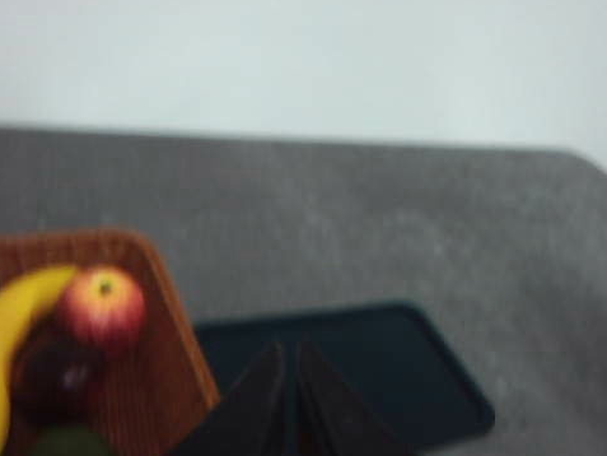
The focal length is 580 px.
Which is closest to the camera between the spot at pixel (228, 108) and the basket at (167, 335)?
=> The basket at (167, 335) is the nearer one.
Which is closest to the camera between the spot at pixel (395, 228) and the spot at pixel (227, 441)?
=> The spot at pixel (227, 441) is the nearer one.
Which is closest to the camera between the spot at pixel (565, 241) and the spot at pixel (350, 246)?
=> The spot at pixel (350, 246) is the nearer one.
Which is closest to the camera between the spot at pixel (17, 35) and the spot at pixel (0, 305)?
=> The spot at pixel (0, 305) is the nearer one.
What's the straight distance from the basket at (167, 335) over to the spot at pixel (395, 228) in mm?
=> Looks like 403 mm.
